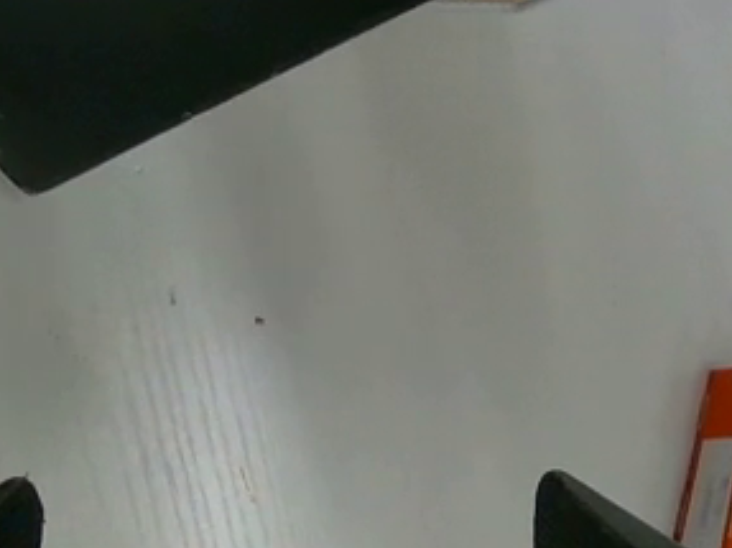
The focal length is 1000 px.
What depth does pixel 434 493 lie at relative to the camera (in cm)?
32.1

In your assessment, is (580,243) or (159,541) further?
(580,243)

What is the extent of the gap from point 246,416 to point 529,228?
0.15 m

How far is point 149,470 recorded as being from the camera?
0.25 metres

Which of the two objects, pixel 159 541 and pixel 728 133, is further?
pixel 728 133

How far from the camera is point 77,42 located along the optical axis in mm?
181

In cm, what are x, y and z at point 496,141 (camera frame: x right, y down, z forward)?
(4.7, -4.8, 37.8)

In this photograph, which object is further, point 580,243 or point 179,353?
point 580,243

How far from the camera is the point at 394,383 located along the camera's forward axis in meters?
0.32

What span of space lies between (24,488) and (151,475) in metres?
0.11

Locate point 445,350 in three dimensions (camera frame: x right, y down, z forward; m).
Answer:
(0.026, 0.026, 0.338)

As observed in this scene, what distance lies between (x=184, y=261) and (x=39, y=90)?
0.08m

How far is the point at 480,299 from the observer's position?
35.6 cm

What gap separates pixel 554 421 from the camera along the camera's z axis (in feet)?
1.23

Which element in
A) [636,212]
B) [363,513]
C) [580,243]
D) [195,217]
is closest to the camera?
[195,217]

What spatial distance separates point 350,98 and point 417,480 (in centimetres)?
12.4

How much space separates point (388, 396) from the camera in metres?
0.31

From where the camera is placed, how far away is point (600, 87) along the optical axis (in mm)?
436

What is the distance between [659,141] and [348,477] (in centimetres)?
24.8

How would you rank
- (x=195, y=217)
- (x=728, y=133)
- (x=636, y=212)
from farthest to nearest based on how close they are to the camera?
(x=728, y=133) > (x=636, y=212) > (x=195, y=217)

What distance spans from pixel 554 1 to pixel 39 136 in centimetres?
27.3

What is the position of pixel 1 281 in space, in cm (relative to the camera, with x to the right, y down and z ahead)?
(-8.6, 0.2, 23.0)

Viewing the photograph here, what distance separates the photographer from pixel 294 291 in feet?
0.97
